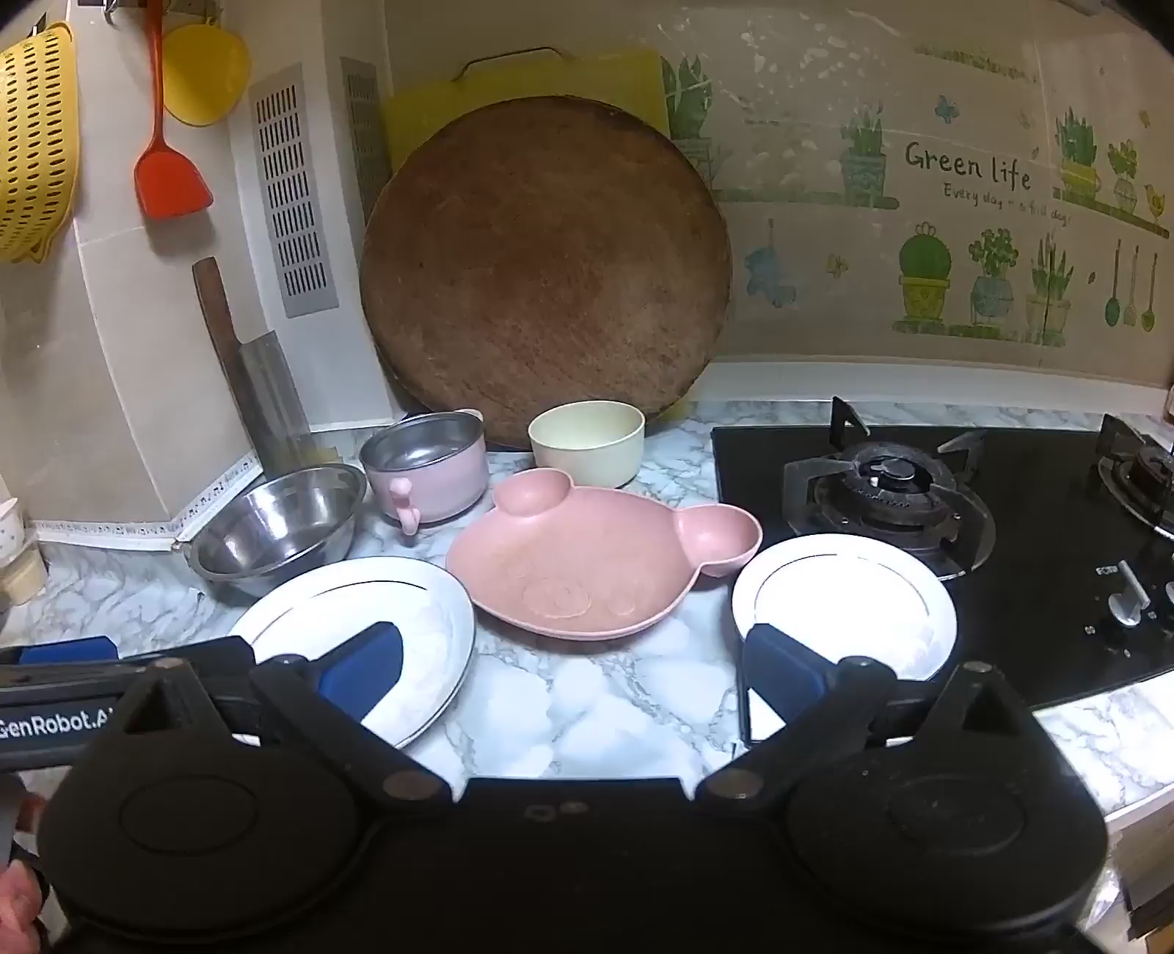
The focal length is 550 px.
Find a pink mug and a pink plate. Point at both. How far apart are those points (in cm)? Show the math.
Pink mug: at (430, 481), depth: about 46.8 cm
Pink plate: at (569, 561), depth: about 43.3 cm
Gap across the image: about 13.8 cm
Depth gap = 46.8 - 43.3 = 3.5 cm
Total distance = sqrt(gap across the image^2 + depth gap^2) = sqrt(13.8^2 + 3.5^2) = 14.2 cm
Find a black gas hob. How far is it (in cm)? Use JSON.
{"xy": [1041, 531], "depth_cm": 36.8}
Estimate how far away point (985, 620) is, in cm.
30.6
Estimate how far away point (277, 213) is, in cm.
49.4
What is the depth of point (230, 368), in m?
0.495
